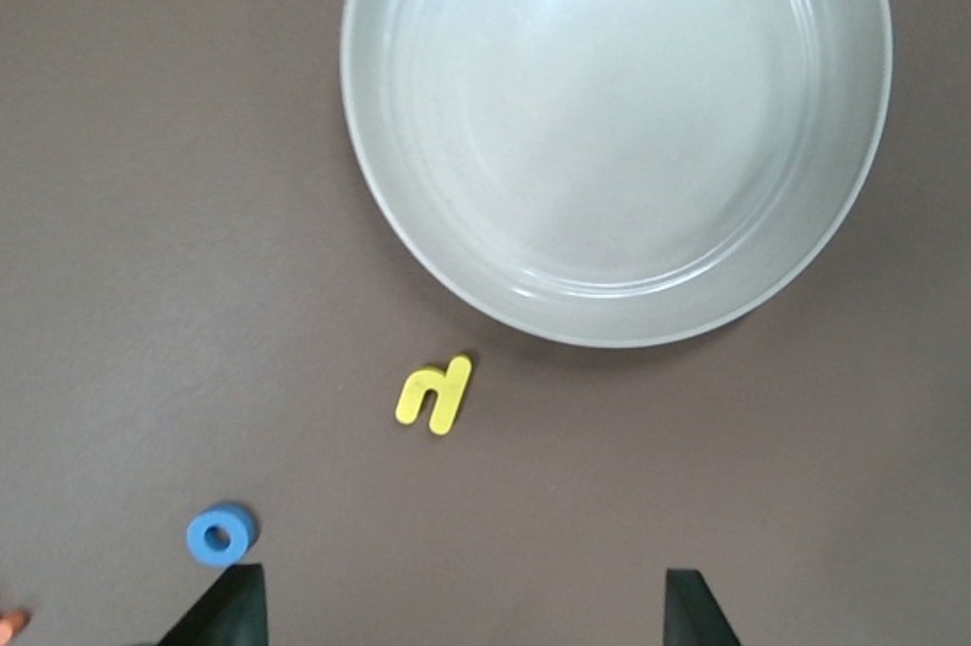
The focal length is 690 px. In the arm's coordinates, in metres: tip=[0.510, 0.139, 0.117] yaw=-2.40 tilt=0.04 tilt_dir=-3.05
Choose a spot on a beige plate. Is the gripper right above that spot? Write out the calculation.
Beige plate: pixel (617, 106)
Going straight down, the gripper lands at: (477, 436)
Error right in the picture ~ 0.057 m
Error up in the picture ~ 0.132 m
Picture right, in the arm's axes = (cos(yaw), sin(yaw)) = (cos(-2.40), sin(-2.40)) = (-0.737, -0.675)
Picture up, in the arm's axes = (-sin(yaw), cos(yaw)) = (0.675, -0.737)
Move = error right * picture right + error up * picture up = 0.057 * (-0.737, -0.675) + 0.132 * (0.675, -0.737) = (0.047, -0.136) m
Target = tip + move = (0.510, 0.139) + (0.047, -0.136) = (0.557, 0.003) m
Distance to move = sqrt(0.047**2 + (-0.136)**2) = 0.144 m
Lined up (within 0.02 m)? 0.144 >= 0.02, so no
